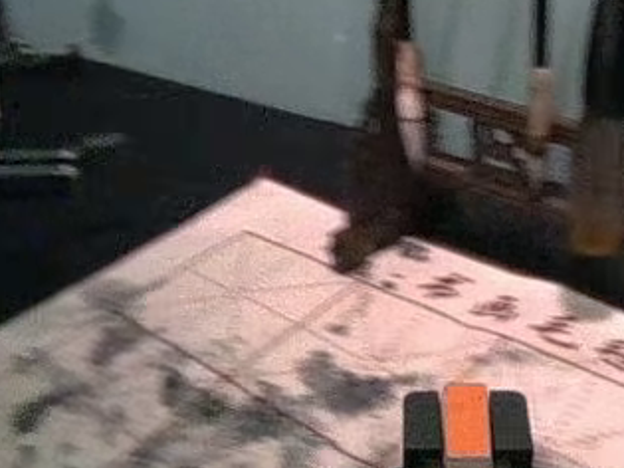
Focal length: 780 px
> Looking at this photo, what's the depth of point (371,151) in centimetres? Answer in JSON.
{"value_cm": 44.1}
> Looking at this photo, what's the depth of point (248,369) in centimetres? Answer in JSON.
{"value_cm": 40.0}
> Looking at this photo, what's the depth of point (14,112) in centimetres? Answer in JSON.
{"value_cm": 75.9}
> Looking at this photo, what's the depth of point (456,407) in centimetres? Answer in JSON.
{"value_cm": 15.2}
